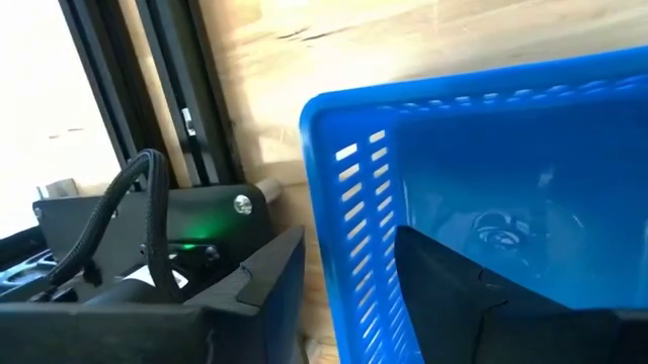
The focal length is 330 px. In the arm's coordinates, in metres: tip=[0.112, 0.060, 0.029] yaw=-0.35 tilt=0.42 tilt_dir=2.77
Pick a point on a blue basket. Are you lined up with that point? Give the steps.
Blue basket: at (486, 192)
Going straight down, the gripper lands at: (358, 240)
Error right in the picture ≈ 0.039 m
Error up in the picture ≈ 0.008 m
Picture right, in the arm's axes = (cos(yaw), sin(yaw)) = (cos(-0.35), sin(-0.35)) = (0.939, -0.343)
Picture up, in the arm's axes = (-sin(yaw), cos(yaw)) = (0.343, 0.939)
Move = error right · picture right + error up · picture up = 0.039 · (0.939, -0.343) + 0.008 · (0.343, 0.939) = (0.039, -0.006) m
Target = tip + move = (0.112, 0.060) + (0.039, -0.006) = (0.151, 0.054) m
Length of the move = √(0.039² + (-0.006)²) = 0.039 m
Lined up (within 0.02 m)? 0.039 ≥ 0.02, so no
